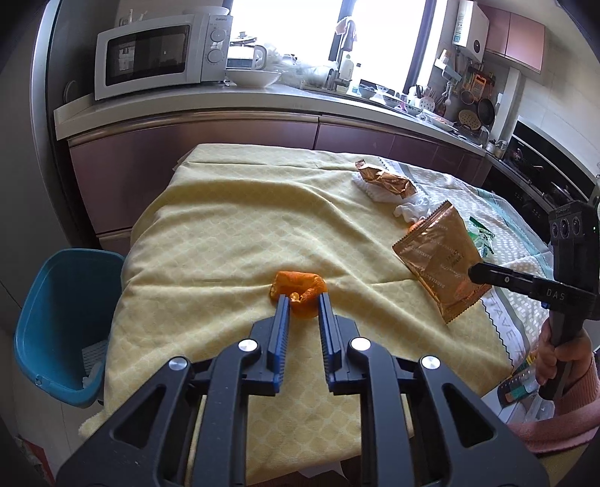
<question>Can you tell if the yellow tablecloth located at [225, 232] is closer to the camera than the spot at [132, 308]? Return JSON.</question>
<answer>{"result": false}</answer>
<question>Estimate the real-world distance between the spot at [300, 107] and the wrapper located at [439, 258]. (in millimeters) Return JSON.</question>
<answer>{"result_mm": 539}</answer>
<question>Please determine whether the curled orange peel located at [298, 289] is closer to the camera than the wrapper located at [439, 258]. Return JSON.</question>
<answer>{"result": true}</answer>
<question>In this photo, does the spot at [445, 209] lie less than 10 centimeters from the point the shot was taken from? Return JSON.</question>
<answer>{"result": false}</answer>
